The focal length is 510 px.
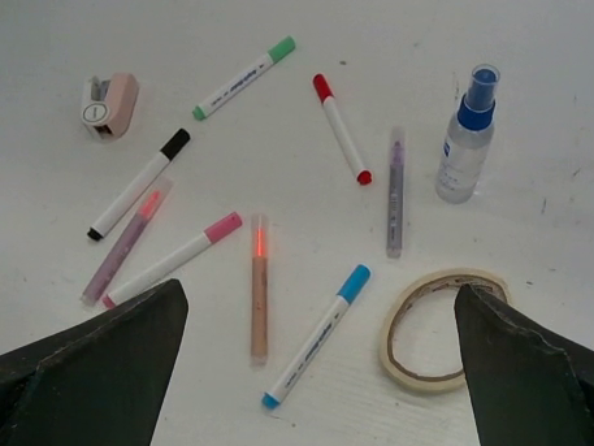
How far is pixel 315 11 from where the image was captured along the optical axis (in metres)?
0.53

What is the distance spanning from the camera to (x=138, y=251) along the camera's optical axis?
0.42m

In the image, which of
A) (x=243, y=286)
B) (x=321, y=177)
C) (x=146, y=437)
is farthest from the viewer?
(x=321, y=177)

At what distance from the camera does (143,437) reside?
12.3 centimetres

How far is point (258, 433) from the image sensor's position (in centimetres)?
34.7

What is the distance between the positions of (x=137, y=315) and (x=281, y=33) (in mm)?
451

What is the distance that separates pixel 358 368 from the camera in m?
0.36

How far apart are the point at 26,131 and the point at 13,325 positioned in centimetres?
19.1

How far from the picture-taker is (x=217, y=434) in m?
0.35

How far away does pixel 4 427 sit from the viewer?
0.242 ft

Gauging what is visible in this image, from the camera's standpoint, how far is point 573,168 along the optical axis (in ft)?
1.33

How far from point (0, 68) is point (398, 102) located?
0.40 m

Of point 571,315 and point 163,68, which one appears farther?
point 163,68

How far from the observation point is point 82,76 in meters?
0.52

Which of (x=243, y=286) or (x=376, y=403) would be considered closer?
(x=376, y=403)

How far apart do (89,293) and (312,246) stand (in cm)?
17.7

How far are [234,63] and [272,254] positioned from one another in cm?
21.0

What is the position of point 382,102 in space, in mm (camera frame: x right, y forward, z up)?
(79, 462, 110)

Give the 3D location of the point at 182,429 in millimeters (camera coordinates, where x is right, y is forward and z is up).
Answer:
(-79, 355, -143)

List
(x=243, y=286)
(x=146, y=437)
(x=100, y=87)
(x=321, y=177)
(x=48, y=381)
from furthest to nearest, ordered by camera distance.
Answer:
(x=100, y=87)
(x=321, y=177)
(x=243, y=286)
(x=146, y=437)
(x=48, y=381)

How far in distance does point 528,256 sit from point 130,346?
0.34 m

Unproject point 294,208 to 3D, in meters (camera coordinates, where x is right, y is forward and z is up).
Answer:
(-0.001, 0.423, 0.012)

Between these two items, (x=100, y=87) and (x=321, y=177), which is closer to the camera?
(x=321, y=177)
